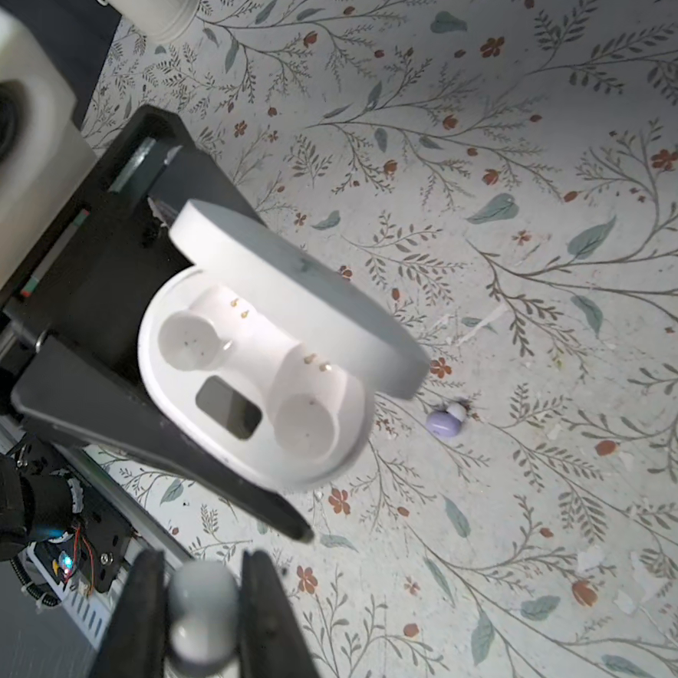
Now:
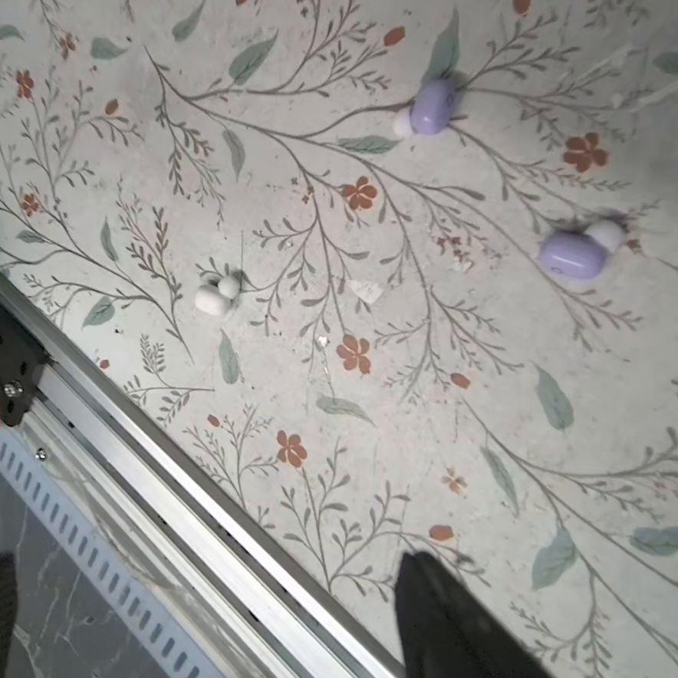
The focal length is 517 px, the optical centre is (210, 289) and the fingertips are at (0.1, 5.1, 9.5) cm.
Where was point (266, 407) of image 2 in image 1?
[288, 549]
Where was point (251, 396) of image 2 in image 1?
[278, 542]
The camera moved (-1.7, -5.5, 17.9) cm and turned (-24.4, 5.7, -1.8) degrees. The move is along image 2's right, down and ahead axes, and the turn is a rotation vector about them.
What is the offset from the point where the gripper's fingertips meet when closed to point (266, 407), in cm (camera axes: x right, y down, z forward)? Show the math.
In image 1: (288, 549)
Lens distortion: small, but non-square pixels can throw off triangulation
Estimated depth ~ 28.7 cm
Right of the camera ~ 3.1 cm
Down from the camera ~ 6.1 cm
Offset = (right, down, depth) - fingertips = (3.1, 6.1, 28.7) - (0.1, 5.1, 9.5) = (3.0, 1.0, 19.2) cm
Between the fingers? no
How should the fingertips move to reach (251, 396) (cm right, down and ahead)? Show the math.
In image 1: (278, 542)
Lens distortion: small, but non-square pixels can throw off triangulation
Estimated depth ~ 29.2 cm
Right of the camera ~ 2.3 cm
Down from the camera ~ 5.6 cm
Offset = (right, down, depth) - fingertips = (2.3, 5.6, 29.2) - (0.1, 5.1, 9.5) = (2.2, 0.5, 19.7) cm
Between the fingers? no
